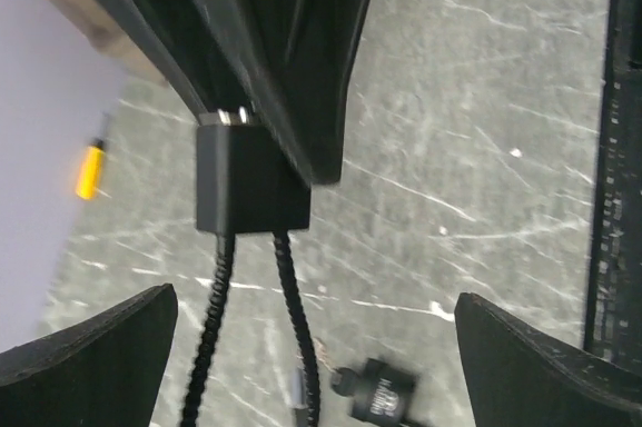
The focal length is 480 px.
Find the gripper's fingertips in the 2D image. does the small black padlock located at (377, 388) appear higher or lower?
Lower.
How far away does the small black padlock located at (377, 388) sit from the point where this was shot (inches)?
17.2
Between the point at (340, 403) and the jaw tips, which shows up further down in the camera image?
The point at (340, 403).
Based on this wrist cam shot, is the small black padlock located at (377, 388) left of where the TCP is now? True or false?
False.
